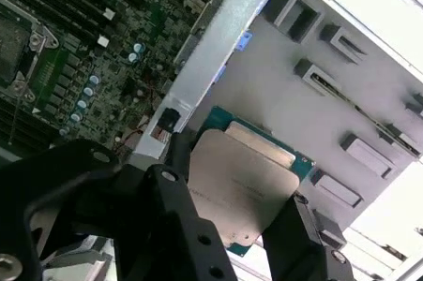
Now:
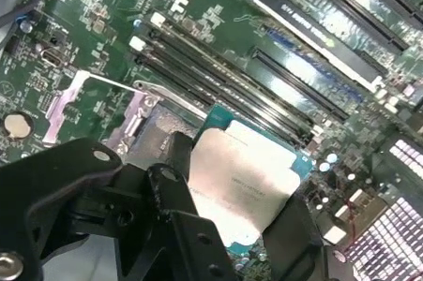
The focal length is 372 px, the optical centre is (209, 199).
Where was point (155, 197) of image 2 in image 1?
on the gripper
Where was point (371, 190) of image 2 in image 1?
hidden
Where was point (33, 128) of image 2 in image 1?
out of view
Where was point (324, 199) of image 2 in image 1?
[139, 92]
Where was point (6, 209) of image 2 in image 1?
on the gripper
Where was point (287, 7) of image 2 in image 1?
out of view
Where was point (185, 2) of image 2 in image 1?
out of view
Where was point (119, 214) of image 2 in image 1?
on the gripper
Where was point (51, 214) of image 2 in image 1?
on the gripper
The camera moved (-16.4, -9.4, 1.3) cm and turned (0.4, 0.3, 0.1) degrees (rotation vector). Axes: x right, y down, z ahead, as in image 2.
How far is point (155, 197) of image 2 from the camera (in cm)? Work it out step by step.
Match in image 1: it moves with the camera, so can't triangulate
Depth: about 10.0 cm
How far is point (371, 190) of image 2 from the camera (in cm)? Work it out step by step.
Match in image 1: hidden, so can't triangulate
Depth: about 32.1 cm
